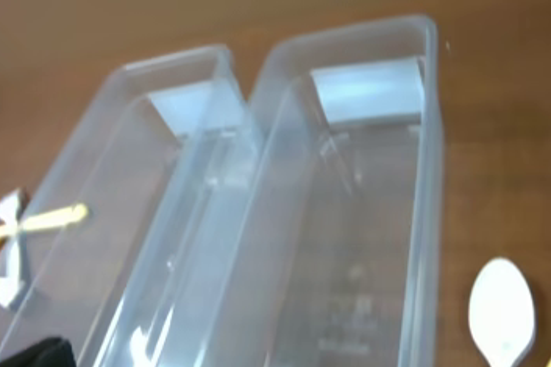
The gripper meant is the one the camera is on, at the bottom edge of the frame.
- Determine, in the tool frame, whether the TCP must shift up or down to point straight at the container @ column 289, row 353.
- down
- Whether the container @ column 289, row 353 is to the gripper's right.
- no
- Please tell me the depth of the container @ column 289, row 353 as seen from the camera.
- 340 millimeters
